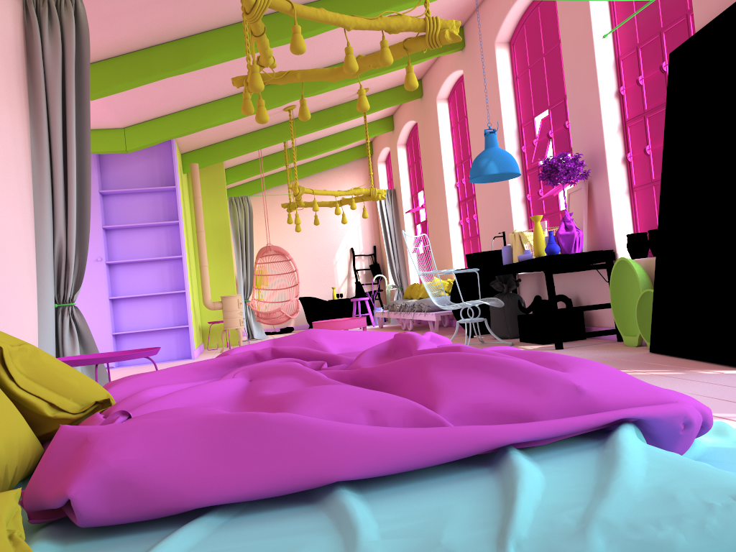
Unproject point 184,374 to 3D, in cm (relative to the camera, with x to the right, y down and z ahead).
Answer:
(-64, 32, 221)

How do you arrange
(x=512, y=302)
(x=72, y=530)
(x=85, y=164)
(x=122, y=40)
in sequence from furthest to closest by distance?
(x=512, y=302) → (x=122, y=40) → (x=85, y=164) → (x=72, y=530)

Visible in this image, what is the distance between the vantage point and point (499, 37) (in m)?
7.67

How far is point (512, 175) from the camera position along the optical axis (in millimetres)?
6679

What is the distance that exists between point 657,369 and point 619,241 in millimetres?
2062

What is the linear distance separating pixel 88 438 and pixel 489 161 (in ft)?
18.4

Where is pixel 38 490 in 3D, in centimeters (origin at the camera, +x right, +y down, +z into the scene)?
(-62, 39, 120)

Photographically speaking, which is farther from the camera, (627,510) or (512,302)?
(512,302)

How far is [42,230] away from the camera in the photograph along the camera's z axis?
154 inches

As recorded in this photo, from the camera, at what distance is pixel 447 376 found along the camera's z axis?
1559mm

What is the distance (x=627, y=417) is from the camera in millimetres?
1522

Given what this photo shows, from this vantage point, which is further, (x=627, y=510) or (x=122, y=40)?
(x=122, y=40)

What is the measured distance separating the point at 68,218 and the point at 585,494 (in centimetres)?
372

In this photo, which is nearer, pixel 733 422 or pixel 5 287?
pixel 733 422

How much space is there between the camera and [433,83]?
33.0 ft

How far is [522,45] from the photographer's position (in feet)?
24.5

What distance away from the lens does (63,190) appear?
402 cm

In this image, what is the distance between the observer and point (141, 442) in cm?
121

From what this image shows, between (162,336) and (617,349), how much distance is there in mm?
6012

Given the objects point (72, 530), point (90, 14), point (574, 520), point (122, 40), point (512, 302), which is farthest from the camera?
point (512, 302)

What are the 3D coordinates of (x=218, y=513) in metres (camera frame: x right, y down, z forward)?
(-0.29, 0.45, 1.24)

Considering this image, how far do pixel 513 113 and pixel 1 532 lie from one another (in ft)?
24.8

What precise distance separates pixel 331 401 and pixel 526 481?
17.6 inches
